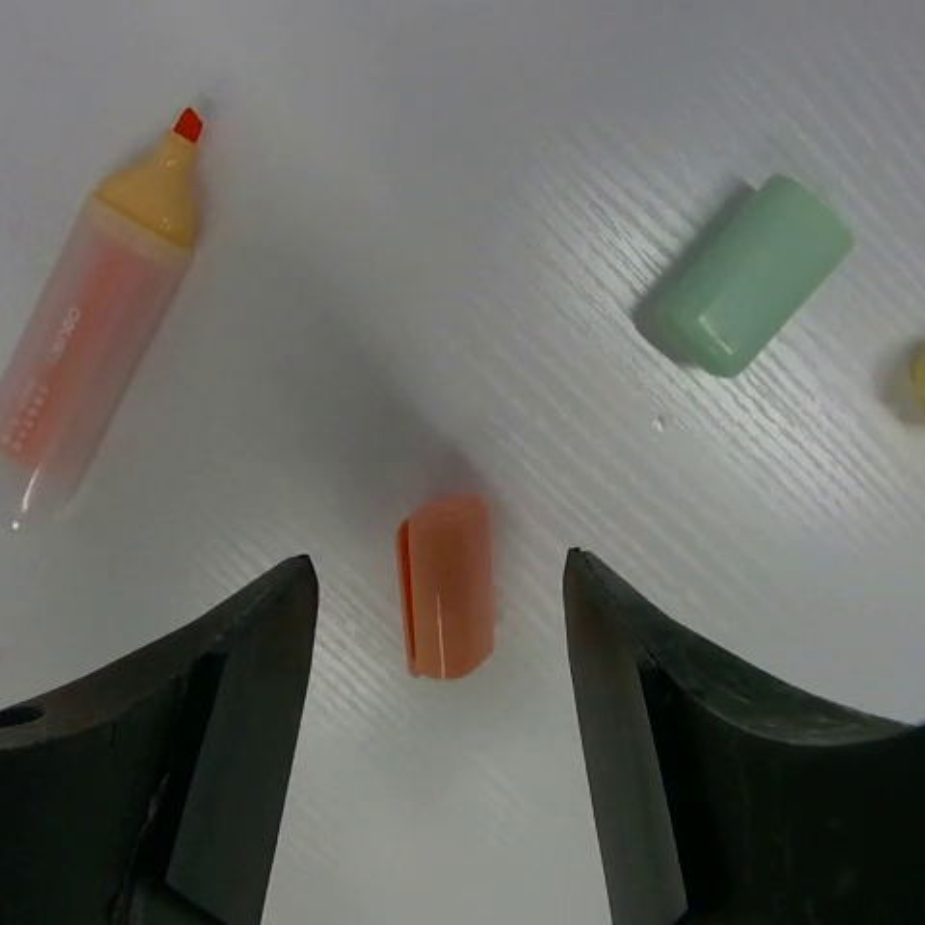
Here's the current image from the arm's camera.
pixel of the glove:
Not in the image.
pixel of the mint-green cap:
748,274
width (the small orange plastic cap):
22 millimeters.
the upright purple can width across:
Can't see any upright purple can.
